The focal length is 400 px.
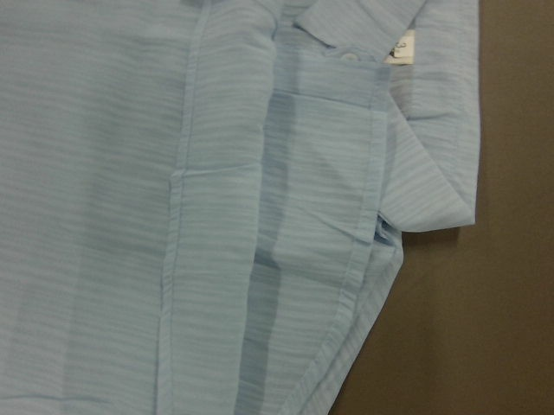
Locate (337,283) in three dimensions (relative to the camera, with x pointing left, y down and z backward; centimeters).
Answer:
(-3.2, 4.2, -21.6)

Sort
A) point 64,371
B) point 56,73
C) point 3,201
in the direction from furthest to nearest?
1. point 56,73
2. point 3,201
3. point 64,371

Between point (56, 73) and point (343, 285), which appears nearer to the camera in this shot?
point (343, 285)

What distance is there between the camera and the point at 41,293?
21.6cm

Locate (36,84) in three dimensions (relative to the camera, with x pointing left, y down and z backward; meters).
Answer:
(0.150, -0.076, -0.247)

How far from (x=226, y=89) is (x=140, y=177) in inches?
2.93

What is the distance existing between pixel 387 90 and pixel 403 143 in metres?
0.036

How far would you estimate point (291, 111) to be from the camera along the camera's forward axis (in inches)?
9.54

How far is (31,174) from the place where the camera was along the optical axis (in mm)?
232

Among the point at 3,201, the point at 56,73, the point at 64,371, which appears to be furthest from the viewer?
the point at 56,73

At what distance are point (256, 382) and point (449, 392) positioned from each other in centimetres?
10.1

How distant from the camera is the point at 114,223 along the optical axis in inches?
8.86

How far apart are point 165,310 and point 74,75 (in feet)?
0.514

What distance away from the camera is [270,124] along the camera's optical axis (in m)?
0.241

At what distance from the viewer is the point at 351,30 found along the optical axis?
0.254 m

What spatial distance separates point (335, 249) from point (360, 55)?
4.87 inches

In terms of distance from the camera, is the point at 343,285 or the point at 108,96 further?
the point at 108,96

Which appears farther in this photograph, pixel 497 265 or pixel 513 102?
pixel 513 102

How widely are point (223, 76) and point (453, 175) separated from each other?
14.9cm

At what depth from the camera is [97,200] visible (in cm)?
22.8

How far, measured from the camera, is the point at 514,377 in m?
0.210

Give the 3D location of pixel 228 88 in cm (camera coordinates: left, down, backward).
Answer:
(3.1, -7.2, -24.6)

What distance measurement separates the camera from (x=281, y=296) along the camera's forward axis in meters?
0.217
